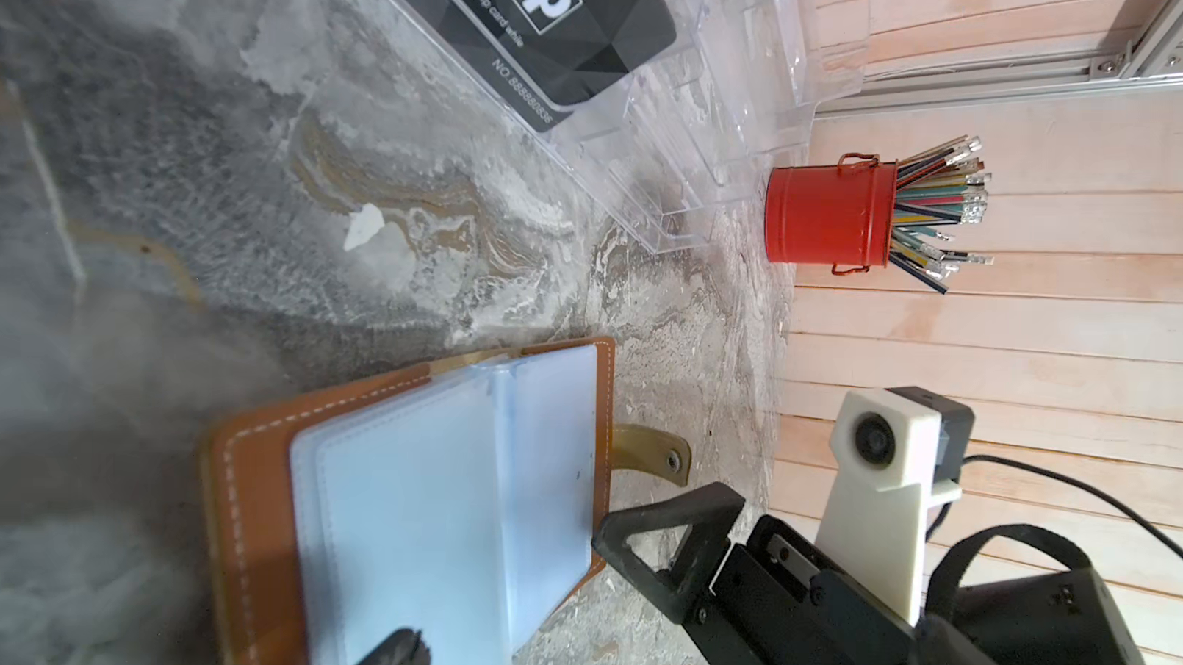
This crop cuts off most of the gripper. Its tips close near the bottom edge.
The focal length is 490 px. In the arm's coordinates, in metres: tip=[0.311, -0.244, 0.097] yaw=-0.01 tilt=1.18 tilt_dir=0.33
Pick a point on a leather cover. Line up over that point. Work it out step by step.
Leather cover: pixel (256, 577)
Where the gripper would land: (417, 577)
Gap right in the picture ≈ -0.034 m
Gap up in the picture ≈ 0.019 m
Picture right, in the arm's axes = (cos(yaw), sin(yaw)) = (cos(-0.01), sin(-0.01)) = (1.000, -0.010)
Picture up, in the arm's axes = (-sin(yaw), cos(yaw)) = (0.010, 1.000)
Move = gap right × picture right + gap up × picture up = -0.034 × (1.000, -0.010) + 0.019 × (0.010, 1.000) = (-0.034, 0.019) m
New position = tip + move = (0.311, -0.244) + (-0.034, 0.019) = (0.277, -0.225) m
Length of the move = √((-0.034)² + 0.019²) = 0.039 m
Lined up already (within 0.02 m)? 0.039 ≥ 0.02, so no
